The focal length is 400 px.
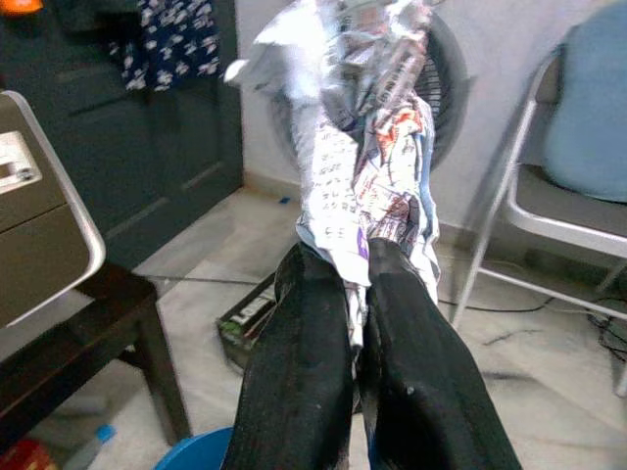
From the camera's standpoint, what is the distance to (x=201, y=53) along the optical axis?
1081 millimetres

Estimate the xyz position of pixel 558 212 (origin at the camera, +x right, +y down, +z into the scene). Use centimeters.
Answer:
(53.7, -4.3, 85.0)

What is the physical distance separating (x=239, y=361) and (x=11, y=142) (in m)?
0.644

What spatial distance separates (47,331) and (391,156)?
53.4 cm

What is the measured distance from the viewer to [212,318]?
103.0cm

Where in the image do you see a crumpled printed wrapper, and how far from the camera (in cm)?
(361, 137), 10.4 cm

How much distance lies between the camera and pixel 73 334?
1.588 feet

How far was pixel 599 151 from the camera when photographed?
0.888 meters

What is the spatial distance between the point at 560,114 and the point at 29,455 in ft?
4.208

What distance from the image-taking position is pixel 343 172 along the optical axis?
0.292 ft

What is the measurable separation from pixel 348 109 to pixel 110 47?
3.380ft

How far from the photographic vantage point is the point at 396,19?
0.338 feet

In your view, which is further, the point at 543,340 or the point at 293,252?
the point at 543,340

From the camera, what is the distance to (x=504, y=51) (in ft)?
3.333

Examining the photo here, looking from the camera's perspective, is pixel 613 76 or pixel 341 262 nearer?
pixel 341 262

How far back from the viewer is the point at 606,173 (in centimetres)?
88.8

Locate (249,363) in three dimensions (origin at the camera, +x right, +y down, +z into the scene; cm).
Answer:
(-1.0, 2.1, 6.2)

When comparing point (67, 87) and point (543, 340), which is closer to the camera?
point (67, 87)
